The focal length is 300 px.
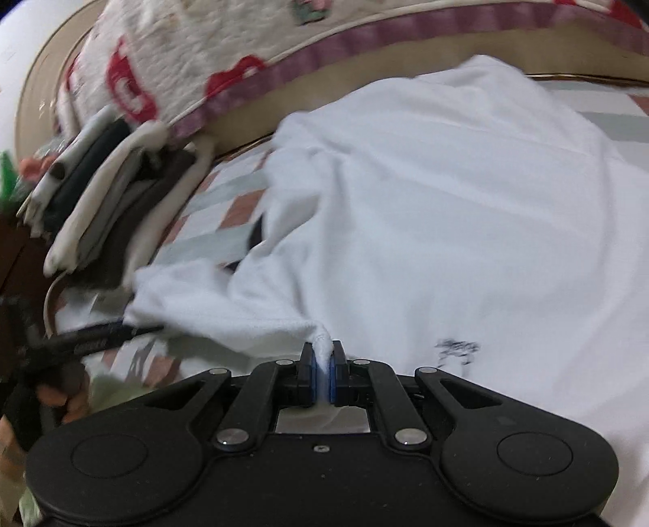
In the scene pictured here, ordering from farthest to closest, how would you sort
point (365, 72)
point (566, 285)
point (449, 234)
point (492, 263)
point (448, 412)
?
point (365, 72) > point (449, 234) > point (492, 263) > point (566, 285) > point (448, 412)

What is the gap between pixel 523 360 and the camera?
5.48 inches

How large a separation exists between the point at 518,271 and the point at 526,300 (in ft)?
0.073

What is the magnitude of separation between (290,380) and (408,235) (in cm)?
17.0

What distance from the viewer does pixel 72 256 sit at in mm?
376

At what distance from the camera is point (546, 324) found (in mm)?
142

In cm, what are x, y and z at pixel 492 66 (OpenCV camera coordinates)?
(22.0, -27.3, 26.1)

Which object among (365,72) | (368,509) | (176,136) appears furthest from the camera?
(176,136)

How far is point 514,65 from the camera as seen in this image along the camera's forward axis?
0.296m

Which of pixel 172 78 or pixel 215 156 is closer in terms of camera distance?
pixel 172 78

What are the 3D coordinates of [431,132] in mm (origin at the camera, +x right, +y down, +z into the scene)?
(125, -165, 289)

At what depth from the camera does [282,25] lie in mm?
357

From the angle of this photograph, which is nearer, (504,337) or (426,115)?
(504,337)

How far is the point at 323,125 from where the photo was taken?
41.0 cm

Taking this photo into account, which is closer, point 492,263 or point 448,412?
point 448,412

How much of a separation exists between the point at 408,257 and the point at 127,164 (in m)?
0.542

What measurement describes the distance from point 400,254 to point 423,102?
22.8 cm

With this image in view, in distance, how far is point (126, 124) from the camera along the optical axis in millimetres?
463

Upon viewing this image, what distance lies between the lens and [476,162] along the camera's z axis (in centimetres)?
23.8

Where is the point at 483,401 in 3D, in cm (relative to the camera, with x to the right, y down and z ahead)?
(4.5, 3.3, 7.0)

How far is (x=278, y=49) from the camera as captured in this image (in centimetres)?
40.1

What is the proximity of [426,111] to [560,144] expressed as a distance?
0.167 metres

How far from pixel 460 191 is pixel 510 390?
0.557ft
